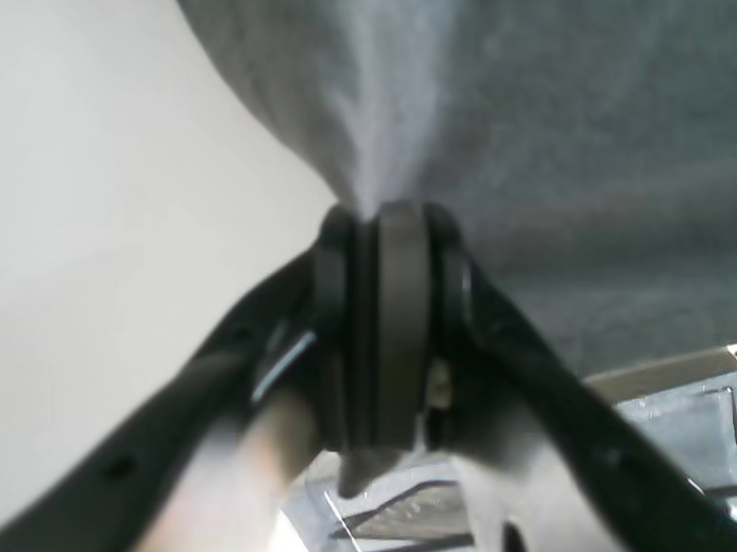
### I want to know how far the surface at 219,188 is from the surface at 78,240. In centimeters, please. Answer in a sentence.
The surface at 219,188 and the surface at 78,240 sit about 4.6 centimetres from each other.

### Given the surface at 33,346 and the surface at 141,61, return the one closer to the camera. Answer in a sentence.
Of the surface at 33,346 and the surface at 141,61, the one in front from the camera's view is the surface at 141,61.

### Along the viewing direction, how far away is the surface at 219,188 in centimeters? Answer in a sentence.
The range from the camera to the surface at 219,188 is 15.4 centimetres.

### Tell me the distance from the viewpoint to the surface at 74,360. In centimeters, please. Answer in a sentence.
Judging by eye, the surface at 74,360 is 18.7 centimetres from the camera.

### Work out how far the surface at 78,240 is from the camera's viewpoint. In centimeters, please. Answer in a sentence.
The surface at 78,240 is at a depth of 16.6 centimetres.

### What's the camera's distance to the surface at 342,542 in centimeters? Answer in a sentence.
The camera is separated from the surface at 342,542 by 60.8 centimetres.

